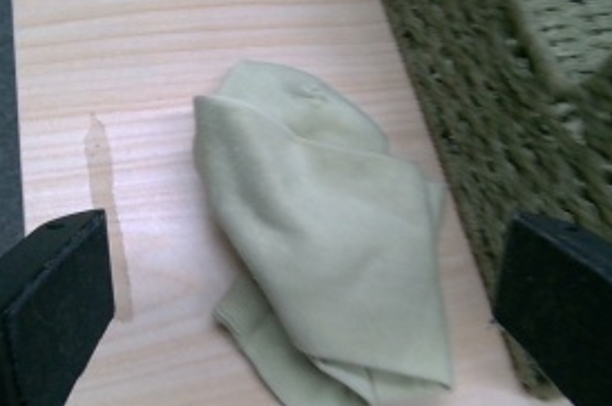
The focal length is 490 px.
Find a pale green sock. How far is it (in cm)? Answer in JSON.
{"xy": [327, 208], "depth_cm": 17.7}
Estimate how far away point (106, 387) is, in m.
0.17
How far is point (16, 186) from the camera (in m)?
0.85
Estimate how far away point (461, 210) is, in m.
0.21
